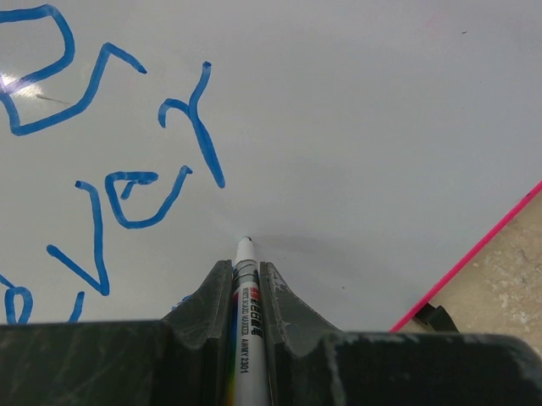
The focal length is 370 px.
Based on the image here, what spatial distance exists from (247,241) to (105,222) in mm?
66

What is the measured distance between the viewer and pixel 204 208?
0.574 ft

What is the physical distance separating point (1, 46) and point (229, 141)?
0.308ft

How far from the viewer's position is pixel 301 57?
17.0cm

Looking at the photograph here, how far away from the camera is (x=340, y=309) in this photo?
0.736 feet

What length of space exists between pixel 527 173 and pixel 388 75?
116 mm

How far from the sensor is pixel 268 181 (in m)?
0.182

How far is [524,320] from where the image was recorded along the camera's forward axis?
250 mm

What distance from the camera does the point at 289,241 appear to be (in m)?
0.196

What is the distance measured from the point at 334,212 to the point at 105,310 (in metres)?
0.126

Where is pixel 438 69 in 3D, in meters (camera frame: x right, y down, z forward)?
(0.086, -0.069, 0.193)

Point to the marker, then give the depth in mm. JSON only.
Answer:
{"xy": [251, 339], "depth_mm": 92}

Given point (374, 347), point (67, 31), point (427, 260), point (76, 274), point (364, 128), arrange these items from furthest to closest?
point (427, 260)
point (364, 128)
point (76, 274)
point (67, 31)
point (374, 347)

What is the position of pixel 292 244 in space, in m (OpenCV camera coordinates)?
(0.011, 0.022, 0.198)

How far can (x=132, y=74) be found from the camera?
14.7cm

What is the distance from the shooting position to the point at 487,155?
0.715 ft

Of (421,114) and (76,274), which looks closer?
(76,274)

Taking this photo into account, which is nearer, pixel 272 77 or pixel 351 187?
pixel 272 77
